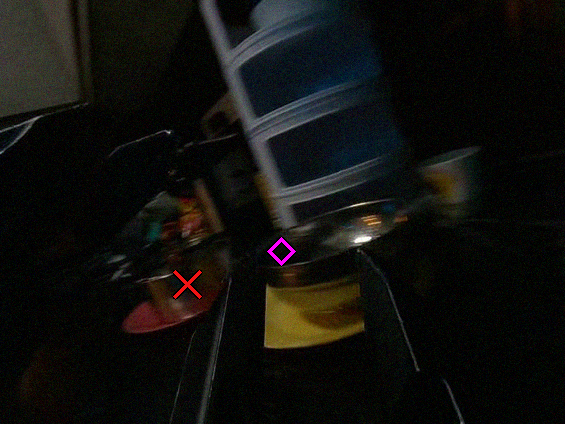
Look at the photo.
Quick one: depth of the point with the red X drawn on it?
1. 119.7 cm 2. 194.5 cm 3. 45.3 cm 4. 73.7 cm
3. 45.3 cm
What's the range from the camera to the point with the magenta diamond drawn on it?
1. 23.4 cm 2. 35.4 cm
2. 35.4 cm
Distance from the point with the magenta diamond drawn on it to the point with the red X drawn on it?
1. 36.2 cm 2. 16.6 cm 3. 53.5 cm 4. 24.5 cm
2. 16.6 cm
